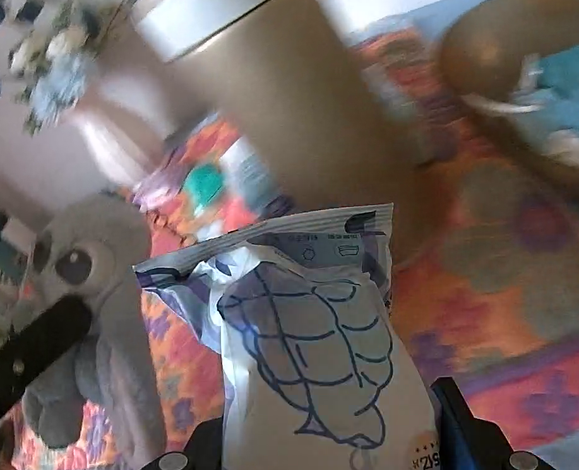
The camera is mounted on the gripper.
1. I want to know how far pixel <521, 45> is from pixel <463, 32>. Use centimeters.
Roughly 5.6cm in a straight line.
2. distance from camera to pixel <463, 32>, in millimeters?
I'd estimate 256mm.
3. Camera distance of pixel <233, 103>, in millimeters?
About 162mm.
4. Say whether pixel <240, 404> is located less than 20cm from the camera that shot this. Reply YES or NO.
YES.
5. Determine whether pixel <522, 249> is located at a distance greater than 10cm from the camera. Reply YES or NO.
YES.
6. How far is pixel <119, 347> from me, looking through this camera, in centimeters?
Maybe 14.6cm.
